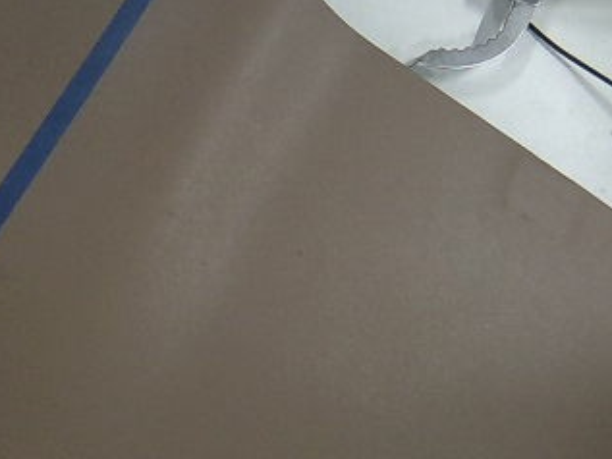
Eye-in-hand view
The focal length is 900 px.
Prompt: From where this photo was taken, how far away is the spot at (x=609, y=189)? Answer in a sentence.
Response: The camera sees the spot at (x=609, y=189) at a depth of 61.8 cm.

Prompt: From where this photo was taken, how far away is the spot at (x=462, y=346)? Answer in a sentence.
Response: The camera sees the spot at (x=462, y=346) at a depth of 42.6 cm.

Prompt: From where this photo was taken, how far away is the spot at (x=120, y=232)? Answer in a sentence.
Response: The camera sees the spot at (x=120, y=232) at a depth of 37.9 cm.

